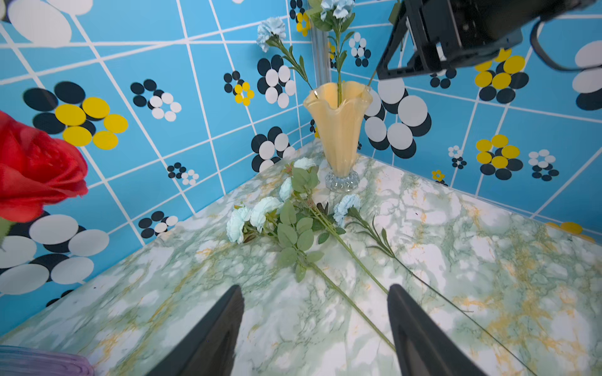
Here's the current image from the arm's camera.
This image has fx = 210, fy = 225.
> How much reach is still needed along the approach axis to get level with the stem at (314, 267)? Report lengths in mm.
Projected onto the approach axis, the distance from the fingertips to the stem at (314, 267) comes to 210 mm.
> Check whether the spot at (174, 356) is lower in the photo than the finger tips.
Yes.
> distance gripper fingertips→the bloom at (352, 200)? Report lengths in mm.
The bloom at (352, 200) is located 366 mm from the end effector's fingertips.
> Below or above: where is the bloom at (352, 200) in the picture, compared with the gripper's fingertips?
The bloom at (352, 200) appears above the gripper's fingertips in the picture.
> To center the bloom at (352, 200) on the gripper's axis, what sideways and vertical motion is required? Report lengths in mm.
Aligning the claw with the bloom at (352, 200) in the gripper's own frame takes 89 mm right and 158 mm down.
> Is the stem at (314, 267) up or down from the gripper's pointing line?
To aim directly at the stem at (314, 267), the end effector must shift, in its own frame, down.
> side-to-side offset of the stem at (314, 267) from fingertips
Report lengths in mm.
Seen from the wrist camera, the stem at (314, 267) is offset from the fingertips by 7 mm right.
